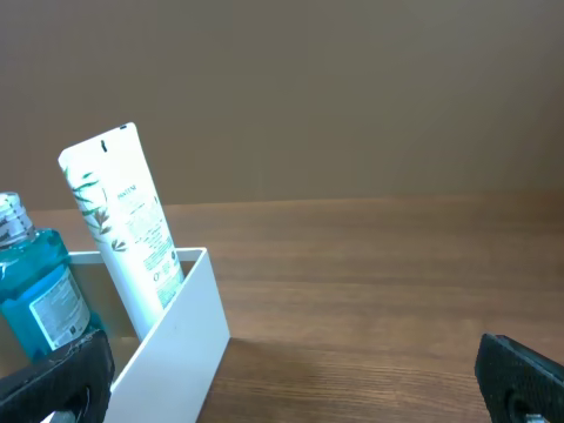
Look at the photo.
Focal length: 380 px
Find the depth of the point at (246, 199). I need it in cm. 66.6 cm
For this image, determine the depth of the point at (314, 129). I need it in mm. 580 mm
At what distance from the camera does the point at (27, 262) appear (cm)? 30.0 cm
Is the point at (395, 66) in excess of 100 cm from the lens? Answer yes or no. no
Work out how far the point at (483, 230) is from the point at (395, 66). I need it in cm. 24.9 cm
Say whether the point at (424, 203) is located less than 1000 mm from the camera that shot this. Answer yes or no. yes
